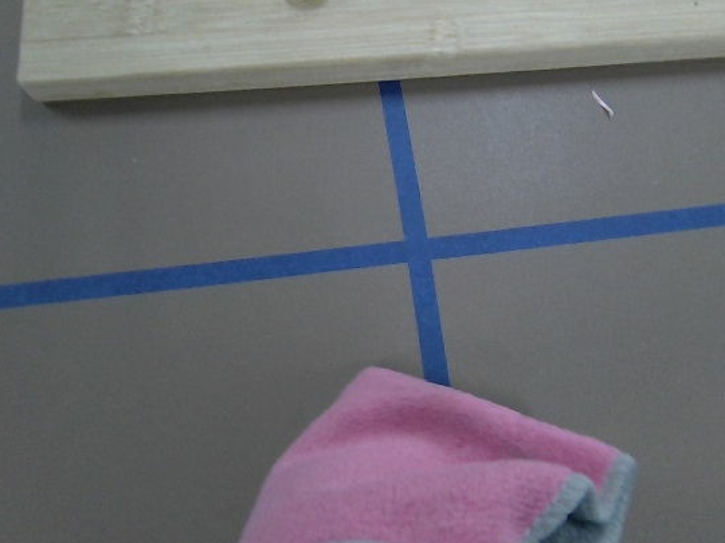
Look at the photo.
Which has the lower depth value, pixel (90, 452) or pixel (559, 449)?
pixel (559, 449)
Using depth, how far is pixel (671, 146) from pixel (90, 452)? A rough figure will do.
~28 centimetres
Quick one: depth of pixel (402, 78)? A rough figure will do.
~28 centimetres
